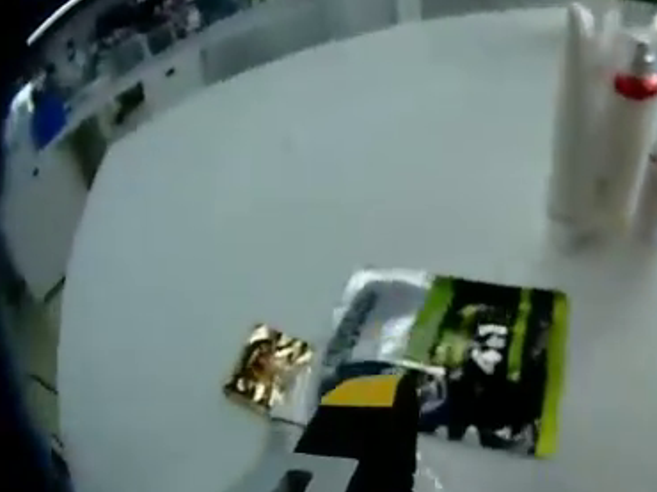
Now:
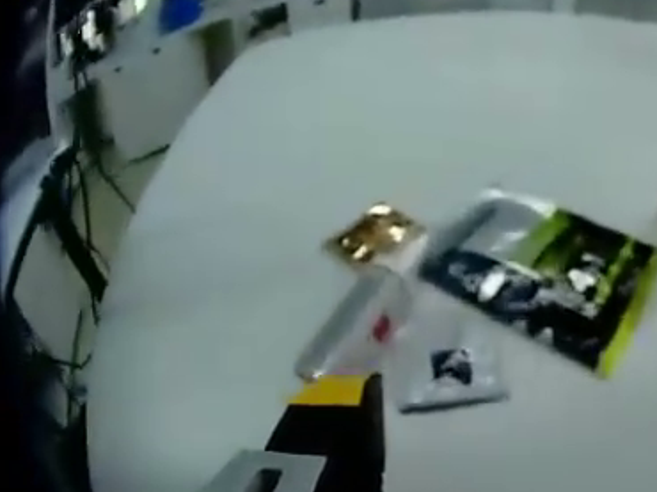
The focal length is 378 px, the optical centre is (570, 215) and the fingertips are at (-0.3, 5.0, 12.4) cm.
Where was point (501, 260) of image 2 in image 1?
[395, 361]
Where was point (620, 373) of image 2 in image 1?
[560, 448]
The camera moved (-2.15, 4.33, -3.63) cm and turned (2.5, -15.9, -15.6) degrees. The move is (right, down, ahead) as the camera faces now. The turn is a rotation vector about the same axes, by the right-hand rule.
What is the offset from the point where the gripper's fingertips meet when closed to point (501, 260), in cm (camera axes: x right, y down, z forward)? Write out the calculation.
Match in image 1: (395, 361)
Lens distortion: too large to triangulate
Depth ≈ 26.1 cm
Right of the camera ≈ -4.9 cm
Down from the camera ≈ 3.2 cm
Offset = (right, down, depth) - fingertips = (-4.9, 3.2, 26.1) - (-0.3, 5.0, 12.4) = (-4.6, -1.8, 13.7) cm
Between the fingers? no
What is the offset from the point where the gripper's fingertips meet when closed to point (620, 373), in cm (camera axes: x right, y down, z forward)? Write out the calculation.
Match in image 1: (560, 448)
Lens distortion: too large to triangulate
Depth ≈ 20.8 cm
Right of the camera ≈ 2.9 cm
Down from the camera ≈ 9.4 cm
Offset = (right, down, depth) - fingertips = (2.9, 9.4, 20.8) - (-0.3, 5.0, 12.4) = (3.2, 4.4, 8.4) cm
Between the fingers? no
